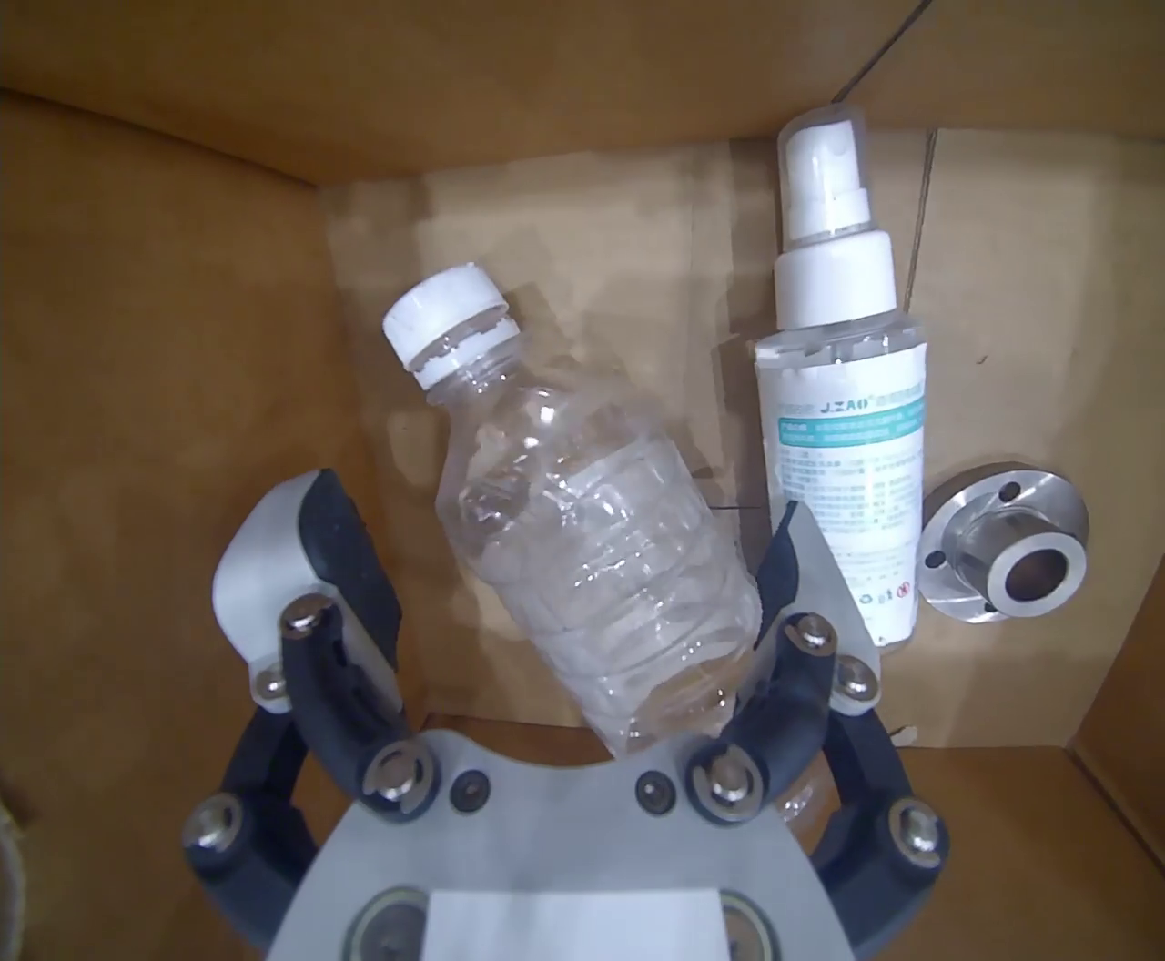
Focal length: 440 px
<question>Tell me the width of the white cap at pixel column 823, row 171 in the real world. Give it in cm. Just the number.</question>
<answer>2.1</answer>
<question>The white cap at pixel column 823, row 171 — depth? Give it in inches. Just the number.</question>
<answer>4.3</answer>
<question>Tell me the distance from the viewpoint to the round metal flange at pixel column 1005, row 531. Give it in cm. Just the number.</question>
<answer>14.2</answer>
